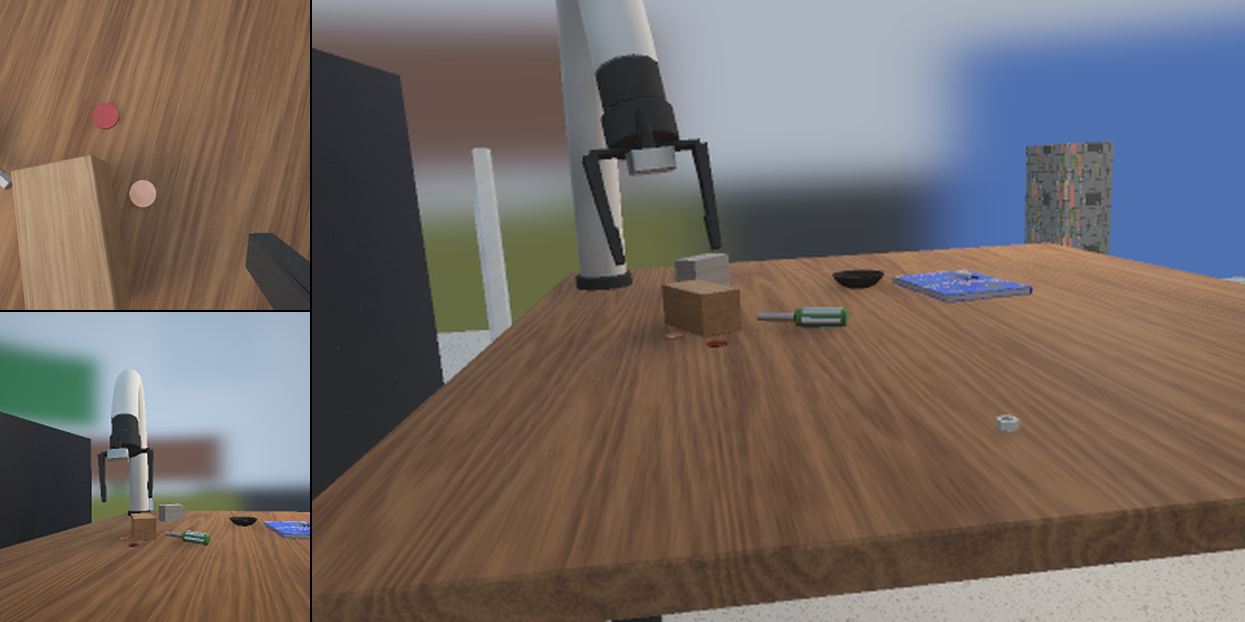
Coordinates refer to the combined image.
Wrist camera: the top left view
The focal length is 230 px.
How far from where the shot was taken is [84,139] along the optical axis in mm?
181

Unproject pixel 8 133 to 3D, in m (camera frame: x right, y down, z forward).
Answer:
(-0.121, -0.017, 0.181)

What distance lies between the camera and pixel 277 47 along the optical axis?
192 mm

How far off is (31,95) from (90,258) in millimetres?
141

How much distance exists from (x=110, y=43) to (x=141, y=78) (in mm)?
42

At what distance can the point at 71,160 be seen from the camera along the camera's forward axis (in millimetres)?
129

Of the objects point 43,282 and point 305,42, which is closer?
point 43,282

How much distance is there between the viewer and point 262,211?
173mm

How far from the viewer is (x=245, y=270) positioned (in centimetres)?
16.7

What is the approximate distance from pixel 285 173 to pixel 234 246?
0.216 ft

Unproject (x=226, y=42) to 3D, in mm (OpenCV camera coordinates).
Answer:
(58, -92, 192)

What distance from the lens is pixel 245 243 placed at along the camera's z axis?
0.170 metres

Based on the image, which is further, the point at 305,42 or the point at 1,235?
the point at 305,42

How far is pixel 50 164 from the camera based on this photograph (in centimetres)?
12.9

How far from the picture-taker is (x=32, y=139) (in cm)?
18.1

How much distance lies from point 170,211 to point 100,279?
7.0cm
